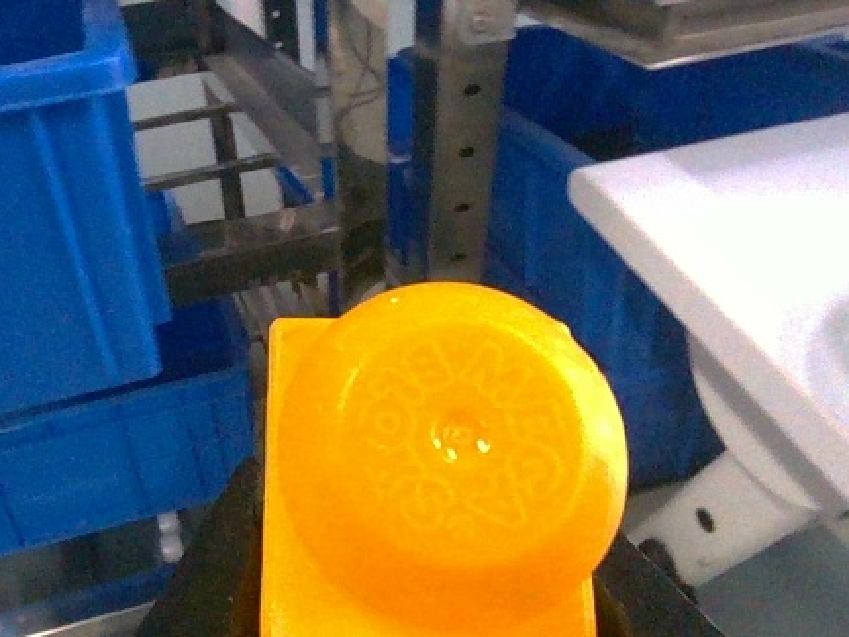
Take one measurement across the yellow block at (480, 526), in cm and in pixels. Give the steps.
True size ≈ 3.1 cm
Edges: (263, 520), (616, 531)
Size in pixels = √((616 - 263)² + (531 - 520)²) = 353 px
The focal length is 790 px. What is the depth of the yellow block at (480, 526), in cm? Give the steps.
Depth = focal length · true size / size in pixels = 790 · 3.1 / 353 = 6.9 cm
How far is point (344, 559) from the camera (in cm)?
6.6
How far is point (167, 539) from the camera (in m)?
0.872
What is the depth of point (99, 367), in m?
0.400
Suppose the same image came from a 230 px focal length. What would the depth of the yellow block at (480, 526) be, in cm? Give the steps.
Depth = focal length · true size / size in pixels = 230 · 3.1 / 353 = 2.0 cm
